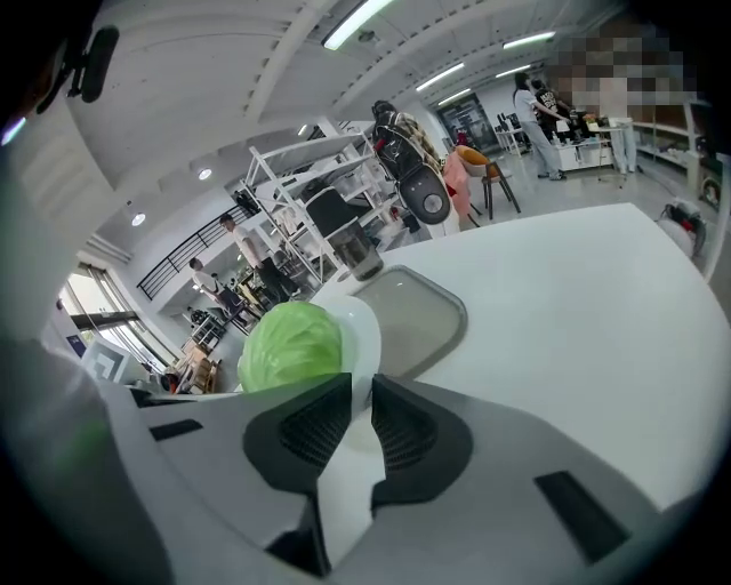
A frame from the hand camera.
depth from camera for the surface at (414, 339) about 20.3 centimetres
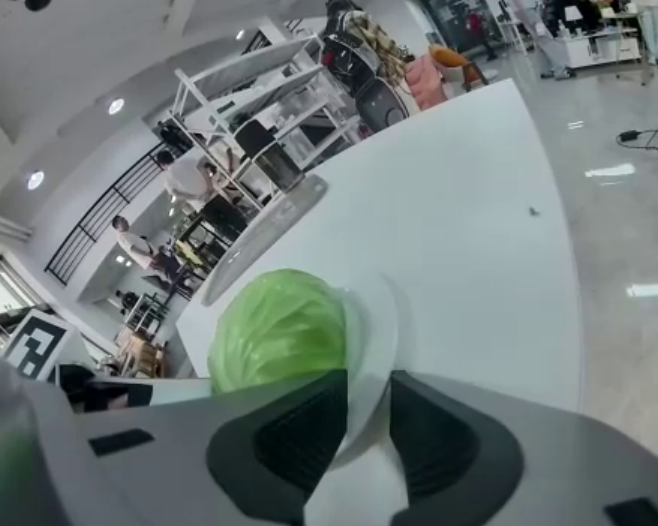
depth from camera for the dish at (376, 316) about 14.2 centimetres
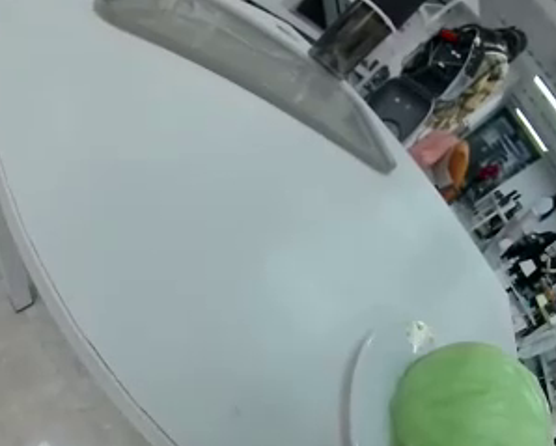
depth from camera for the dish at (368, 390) about 10.9 centimetres
